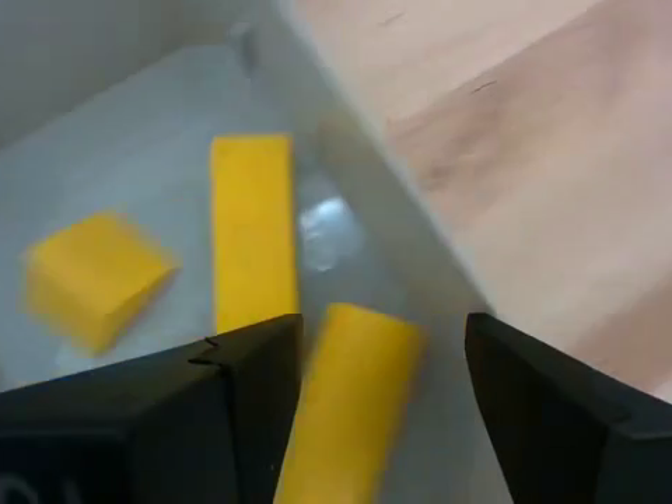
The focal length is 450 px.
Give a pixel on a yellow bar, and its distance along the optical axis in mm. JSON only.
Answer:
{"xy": [347, 399], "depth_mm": 119}

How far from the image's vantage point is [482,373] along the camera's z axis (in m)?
0.095

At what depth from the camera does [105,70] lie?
15.5 cm

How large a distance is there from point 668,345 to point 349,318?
0.122 m

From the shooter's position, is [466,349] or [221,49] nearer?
[466,349]

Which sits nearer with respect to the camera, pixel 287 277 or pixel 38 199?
pixel 287 277

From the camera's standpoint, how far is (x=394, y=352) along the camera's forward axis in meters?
0.122

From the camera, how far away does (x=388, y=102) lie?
0.166 meters

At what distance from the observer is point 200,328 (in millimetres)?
151

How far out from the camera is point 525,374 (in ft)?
0.250

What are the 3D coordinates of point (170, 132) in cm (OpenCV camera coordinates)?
(-5.9, -4.2, 16.1)

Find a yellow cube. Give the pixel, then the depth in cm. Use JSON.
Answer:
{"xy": [95, 273], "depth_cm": 13.6}

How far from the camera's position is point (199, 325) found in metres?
0.151

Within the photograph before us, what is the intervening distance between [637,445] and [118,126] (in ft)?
0.559

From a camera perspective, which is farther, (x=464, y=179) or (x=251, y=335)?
(x=464, y=179)

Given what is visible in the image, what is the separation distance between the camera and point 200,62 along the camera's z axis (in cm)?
16.5

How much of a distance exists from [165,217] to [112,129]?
1.48 inches

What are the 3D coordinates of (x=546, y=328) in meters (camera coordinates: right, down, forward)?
(0.074, 0.027, 0.158)

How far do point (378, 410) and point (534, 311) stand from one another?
0.073 meters
